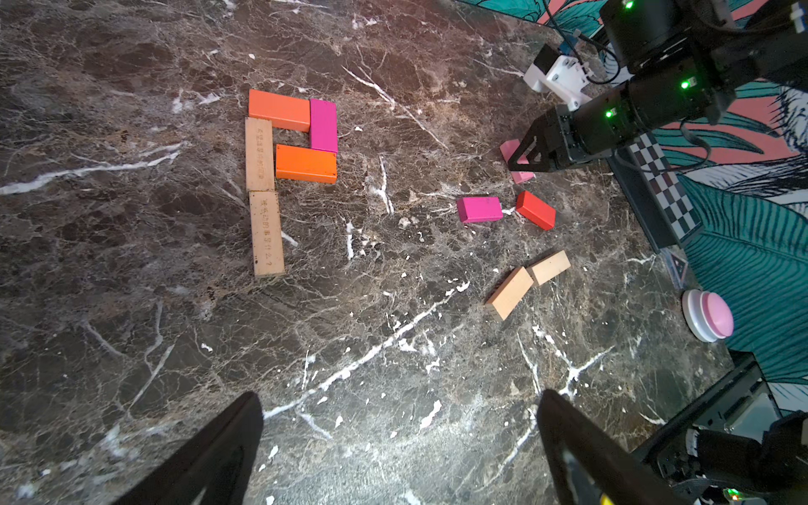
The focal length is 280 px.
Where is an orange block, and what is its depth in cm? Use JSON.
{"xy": [287, 111], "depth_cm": 30.0}
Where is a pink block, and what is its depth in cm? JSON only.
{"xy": [478, 209], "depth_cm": 36.9}
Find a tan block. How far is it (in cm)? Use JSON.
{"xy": [514, 286], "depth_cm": 35.8}
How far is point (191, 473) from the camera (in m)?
0.066
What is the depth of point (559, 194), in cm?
46.9
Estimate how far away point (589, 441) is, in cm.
7.1
